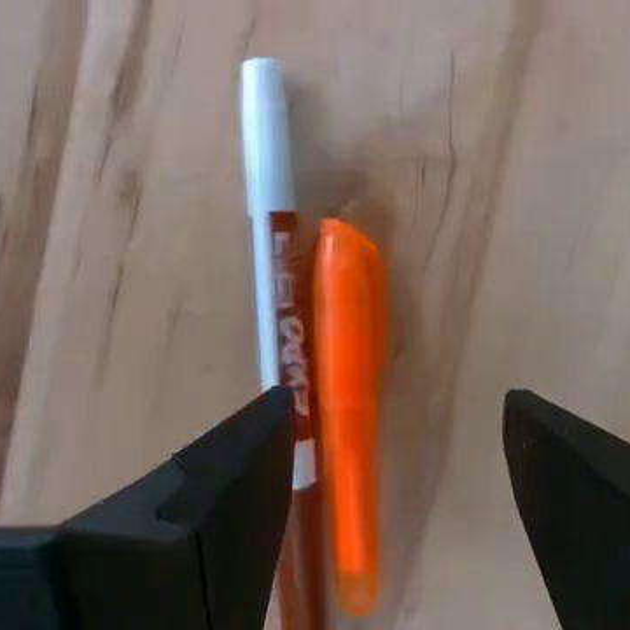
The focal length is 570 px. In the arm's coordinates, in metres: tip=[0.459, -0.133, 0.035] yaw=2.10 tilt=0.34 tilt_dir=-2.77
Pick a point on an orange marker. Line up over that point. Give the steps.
Orange marker: at (352, 420)
Spot straight below the gripper: (399, 401)
Gap right in the picture ≈ -0.011 m
Gap up in the picture ≈ -0.003 m
Picture right, in the arm's axes = (cos(yaw), sin(yaw)) = (cos(2.10), sin(2.10)) = (-0.505, 0.863)
Picture up, in the arm's axes = (-sin(yaw), cos(yaw)) = (-0.863, -0.505)
Move = gap right * picture right + gap up * picture up = -0.011 * (-0.505, 0.863) + (-0.003) * (-0.863, -0.505) = (0.008, -0.008) m
Goal = tip + move = (0.459, -0.133) + (0.008, -0.008) = (0.467, -0.141) m
Length of the move = sqrt(0.008^2 + (-0.008)^2) = 0.011 m
Lined up before the move (within 0.02 m)? 0.011 < 0.02, so yes
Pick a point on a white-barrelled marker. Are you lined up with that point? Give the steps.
White-barrelled marker: at (272, 228)
Spot straight below the gripper: (399, 401)
Gap right in the picture ≈ -0.028 m
Gap up in the picture ≈ 0.038 m
Picture right, in the arm's axes = (cos(yaw), sin(yaw)) = (cos(2.10), sin(2.10)) = (-0.505, 0.863)
Picture up, in the arm's axes = (-sin(yaw), cos(yaw)) = (-0.863, -0.505)
Move = gap right * picture right + gap up * picture up = -0.028 * (-0.505, 0.863) + 0.038 * (-0.863, -0.505) = (-0.019, -0.043) m
Goal = tip + move = (0.459, -0.133) + (-0.019, -0.043) = (0.440, -0.176) m
Length of the move = sqrt((-0.019)^2 + (-0.043)^2) = 0.047 m
Lined up (within 0.02 m)? 0.047 >= 0.02, so no
